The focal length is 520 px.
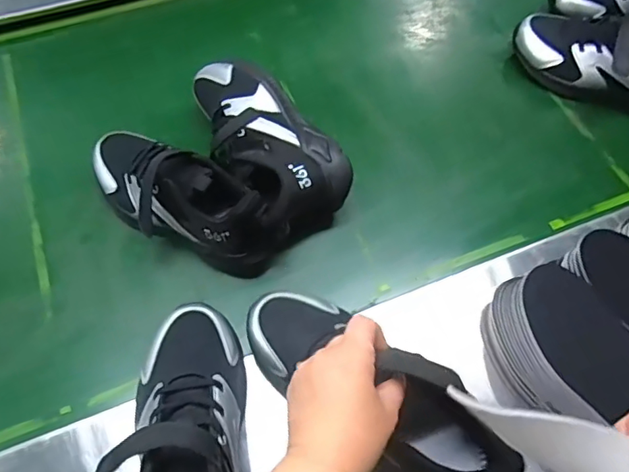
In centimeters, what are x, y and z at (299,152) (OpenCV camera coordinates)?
(-1.6, -8.6, 53.7)

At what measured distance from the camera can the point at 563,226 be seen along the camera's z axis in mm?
611

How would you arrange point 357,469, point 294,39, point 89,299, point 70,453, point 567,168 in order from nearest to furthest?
point 357,469 → point 70,453 → point 89,299 → point 567,168 → point 294,39

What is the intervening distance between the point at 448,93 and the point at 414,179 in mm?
158

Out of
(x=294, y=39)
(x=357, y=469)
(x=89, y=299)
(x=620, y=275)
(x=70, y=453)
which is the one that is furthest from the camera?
(x=294, y=39)

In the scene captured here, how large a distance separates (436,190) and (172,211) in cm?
30.1

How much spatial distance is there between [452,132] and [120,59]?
449 mm

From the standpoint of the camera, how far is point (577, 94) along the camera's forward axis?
0.681 m

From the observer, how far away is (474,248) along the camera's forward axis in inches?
23.13

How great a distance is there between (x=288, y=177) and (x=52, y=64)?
37.5cm

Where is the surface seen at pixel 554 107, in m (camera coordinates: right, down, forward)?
(0.309, -0.166, 0.685)

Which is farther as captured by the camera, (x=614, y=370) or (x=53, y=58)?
(x=53, y=58)

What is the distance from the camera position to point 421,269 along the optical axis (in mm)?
572

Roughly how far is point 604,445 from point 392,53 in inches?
23.04

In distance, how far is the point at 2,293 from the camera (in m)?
0.550

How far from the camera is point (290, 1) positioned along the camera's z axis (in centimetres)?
74.1

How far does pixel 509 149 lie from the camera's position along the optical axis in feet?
2.129

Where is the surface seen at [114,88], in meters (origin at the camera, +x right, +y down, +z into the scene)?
(-0.262, -0.193, 0.668)

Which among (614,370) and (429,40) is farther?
(429,40)

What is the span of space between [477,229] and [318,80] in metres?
0.288

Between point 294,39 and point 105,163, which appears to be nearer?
point 105,163

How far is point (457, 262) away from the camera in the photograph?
577 millimetres

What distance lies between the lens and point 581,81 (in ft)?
2.212
